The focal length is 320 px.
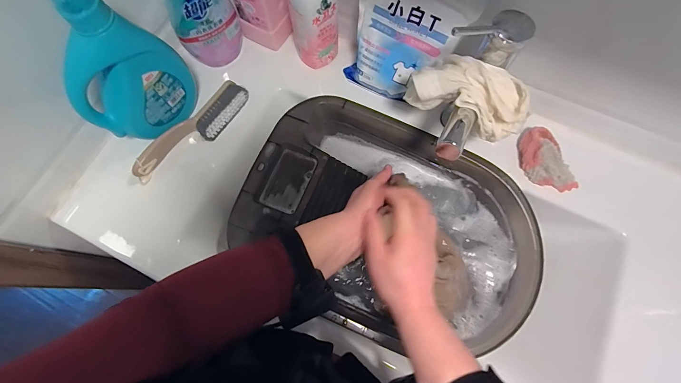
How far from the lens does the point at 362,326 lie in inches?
17.78

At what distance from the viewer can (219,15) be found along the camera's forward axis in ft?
1.638

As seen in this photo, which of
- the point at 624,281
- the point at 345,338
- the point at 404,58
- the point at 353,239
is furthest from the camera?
the point at 624,281

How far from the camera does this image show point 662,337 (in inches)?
21.87

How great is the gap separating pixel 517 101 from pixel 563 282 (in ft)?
1.034

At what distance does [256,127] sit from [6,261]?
0.401m

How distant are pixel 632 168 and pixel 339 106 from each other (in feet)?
1.985

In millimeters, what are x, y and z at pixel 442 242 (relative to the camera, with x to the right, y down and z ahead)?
(163, 81, 508)

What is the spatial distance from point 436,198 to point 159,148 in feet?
1.527

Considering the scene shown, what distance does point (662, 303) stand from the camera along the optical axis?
0.575 m

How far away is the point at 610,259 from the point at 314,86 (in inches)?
21.33

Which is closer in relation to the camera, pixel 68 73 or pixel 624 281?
pixel 68 73

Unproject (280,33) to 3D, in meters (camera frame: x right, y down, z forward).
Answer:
(-0.108, -0.284, 0.569)

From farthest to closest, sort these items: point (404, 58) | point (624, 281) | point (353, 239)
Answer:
point (624, 281), point (404, 58), point (353, 239)

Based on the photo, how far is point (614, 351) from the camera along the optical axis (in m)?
0.616

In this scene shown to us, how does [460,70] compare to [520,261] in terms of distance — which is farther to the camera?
[520,261]

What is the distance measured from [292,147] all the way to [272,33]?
0.202 m

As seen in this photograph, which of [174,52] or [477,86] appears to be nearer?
[477,86]

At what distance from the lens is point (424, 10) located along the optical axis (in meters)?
0.443

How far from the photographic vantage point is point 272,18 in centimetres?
53.3

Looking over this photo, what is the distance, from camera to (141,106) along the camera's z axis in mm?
456

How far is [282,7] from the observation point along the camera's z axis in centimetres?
53.4

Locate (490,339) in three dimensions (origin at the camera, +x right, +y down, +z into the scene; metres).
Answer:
(0.222, 0.220, 0.470)
